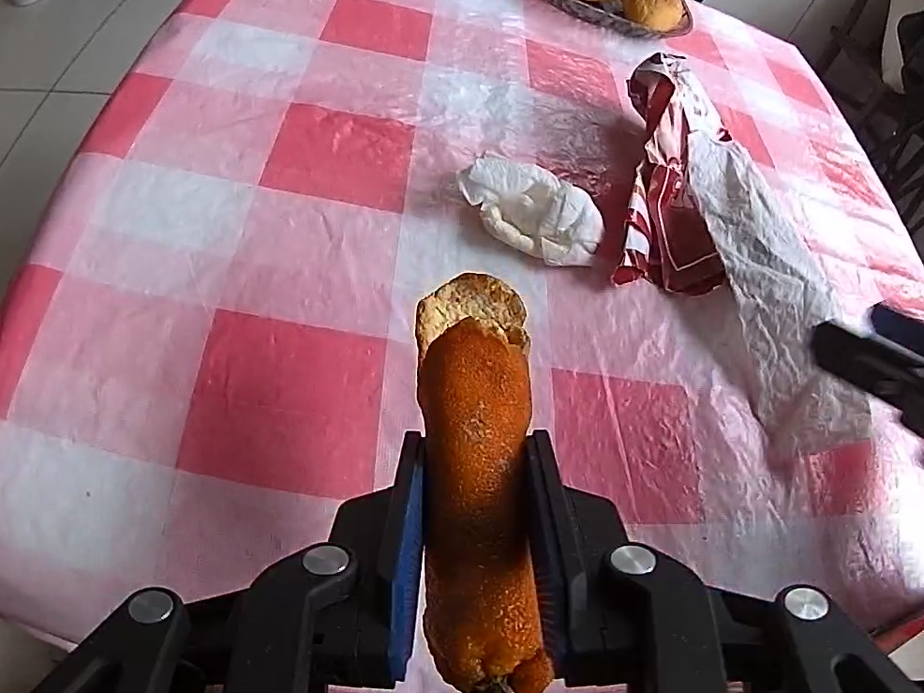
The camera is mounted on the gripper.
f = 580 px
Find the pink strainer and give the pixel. I can't answer that: there isn't a pink strainer in the photo.
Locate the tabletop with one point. (248, 218)
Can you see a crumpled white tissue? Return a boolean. True
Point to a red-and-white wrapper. (670, 183)
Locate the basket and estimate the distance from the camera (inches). (599, 12), 14 inches
